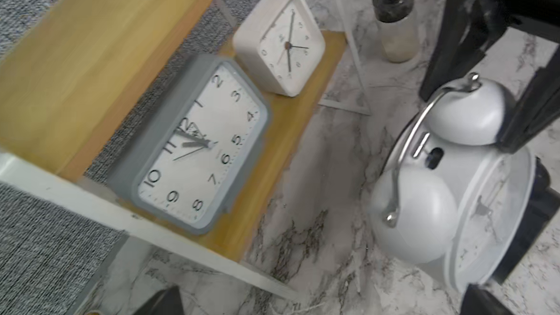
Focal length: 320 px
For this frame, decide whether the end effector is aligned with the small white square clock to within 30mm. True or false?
false

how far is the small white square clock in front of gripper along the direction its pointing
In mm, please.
approximately 280mm

